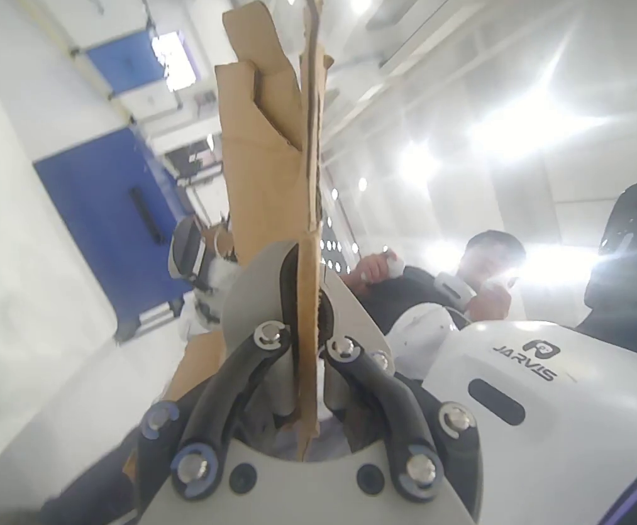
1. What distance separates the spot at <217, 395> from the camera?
2.8 inches
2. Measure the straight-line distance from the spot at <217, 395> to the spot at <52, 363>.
18.2 inches
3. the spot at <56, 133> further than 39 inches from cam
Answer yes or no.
yes
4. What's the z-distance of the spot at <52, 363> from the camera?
14.7 inches
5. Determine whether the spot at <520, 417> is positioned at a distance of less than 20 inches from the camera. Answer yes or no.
yes
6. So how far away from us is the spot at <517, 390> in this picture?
12.3 inches
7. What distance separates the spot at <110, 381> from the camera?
61.4 inches
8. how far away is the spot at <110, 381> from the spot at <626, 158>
242.4 inches
